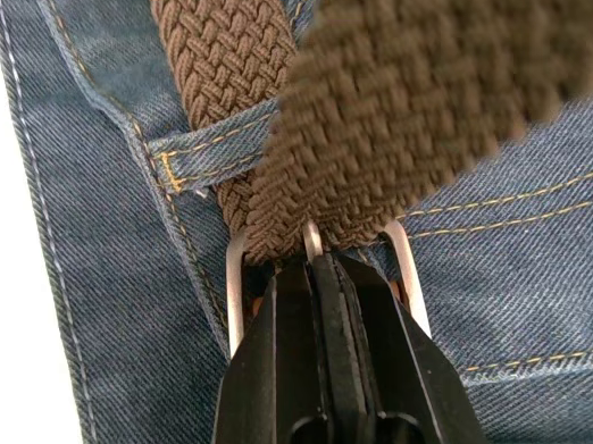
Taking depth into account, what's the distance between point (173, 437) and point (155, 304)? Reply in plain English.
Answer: Close to 2.9cm.
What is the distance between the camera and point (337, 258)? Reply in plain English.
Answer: I'd estimate 7.8cm.
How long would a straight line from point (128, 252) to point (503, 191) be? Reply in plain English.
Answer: I'd say 9.2cm.
